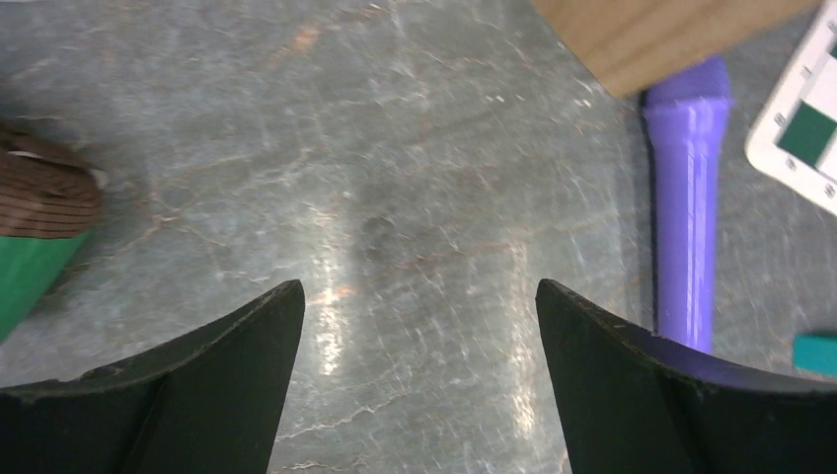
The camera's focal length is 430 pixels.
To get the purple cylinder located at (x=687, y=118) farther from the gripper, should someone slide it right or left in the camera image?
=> right
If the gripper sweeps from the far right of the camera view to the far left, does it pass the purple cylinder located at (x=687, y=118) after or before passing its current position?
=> before
